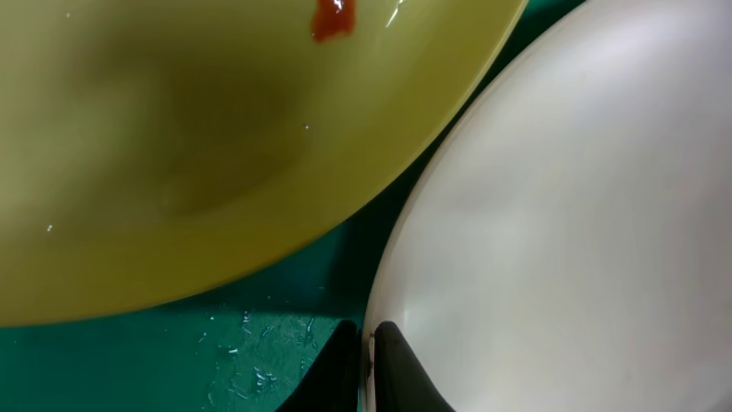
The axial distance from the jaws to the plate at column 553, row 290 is 2.5 cm.
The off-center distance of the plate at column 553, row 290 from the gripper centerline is 6.1 cm right.
